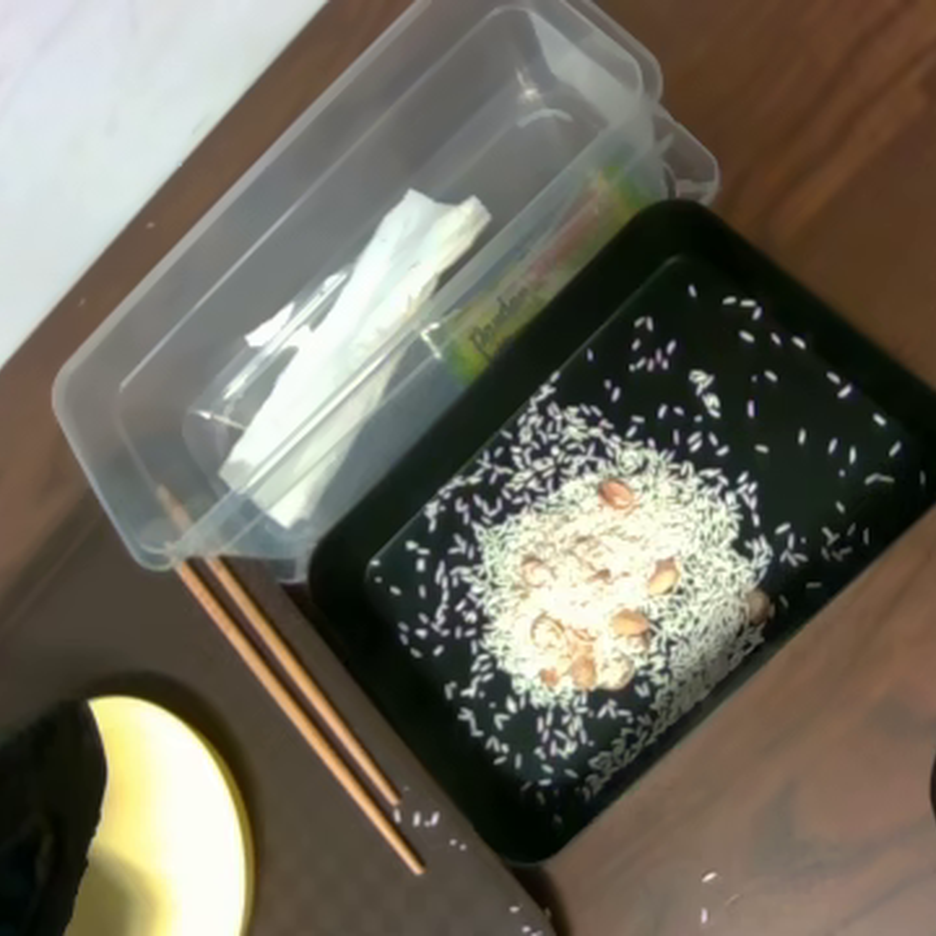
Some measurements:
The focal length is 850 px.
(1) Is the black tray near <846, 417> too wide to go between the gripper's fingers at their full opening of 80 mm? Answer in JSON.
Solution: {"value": true}
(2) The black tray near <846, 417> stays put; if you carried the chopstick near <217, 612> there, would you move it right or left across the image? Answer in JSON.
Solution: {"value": "right"}
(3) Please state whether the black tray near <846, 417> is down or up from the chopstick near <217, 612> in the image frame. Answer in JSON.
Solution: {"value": "up"}
